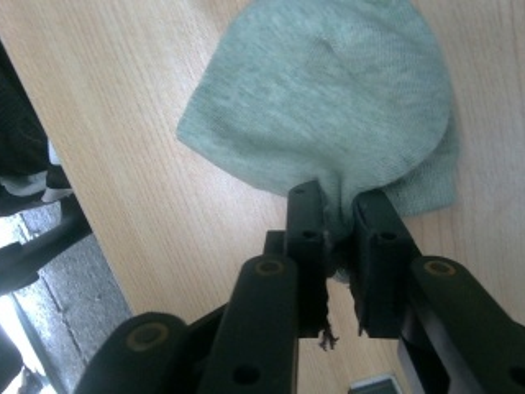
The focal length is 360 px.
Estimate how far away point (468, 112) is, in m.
0.122
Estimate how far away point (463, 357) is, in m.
0.049
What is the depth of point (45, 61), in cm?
13.3
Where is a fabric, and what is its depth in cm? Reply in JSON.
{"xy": [320, 100], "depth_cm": 9.3}
